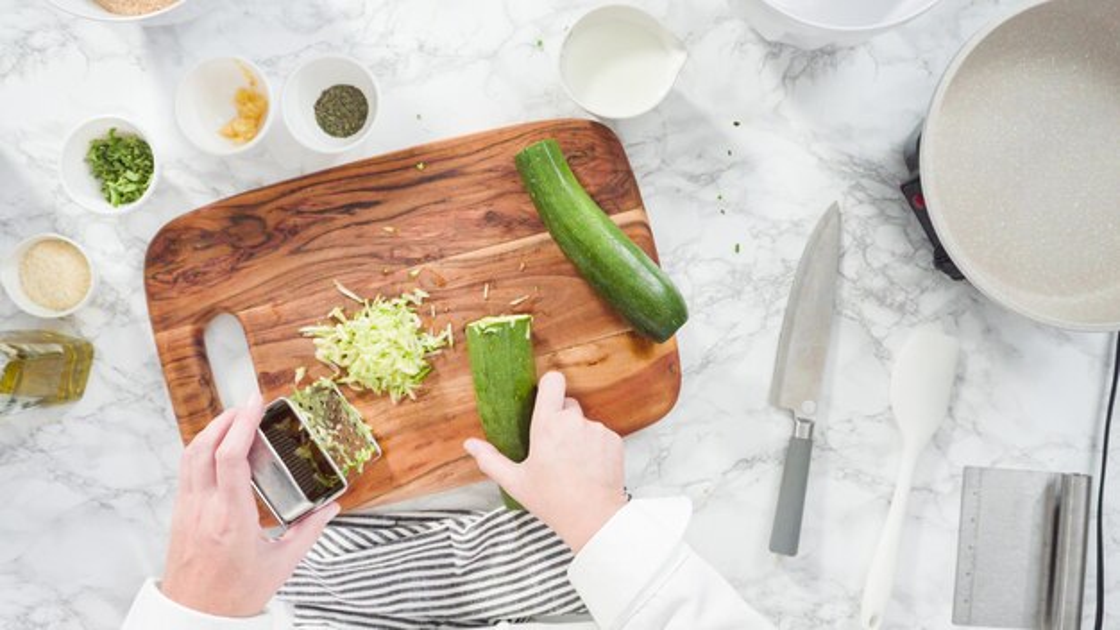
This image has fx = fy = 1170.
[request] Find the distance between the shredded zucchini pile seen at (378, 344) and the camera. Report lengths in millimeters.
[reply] ~1032 millimeters.
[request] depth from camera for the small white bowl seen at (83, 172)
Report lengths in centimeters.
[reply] ~103.6 centimeters.
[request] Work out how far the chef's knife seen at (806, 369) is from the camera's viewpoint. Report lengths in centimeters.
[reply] ~107.9 centimeters.
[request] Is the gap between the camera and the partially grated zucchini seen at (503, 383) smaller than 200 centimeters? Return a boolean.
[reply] True
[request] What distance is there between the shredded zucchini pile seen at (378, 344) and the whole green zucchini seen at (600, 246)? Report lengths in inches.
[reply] ~8.4 inches.
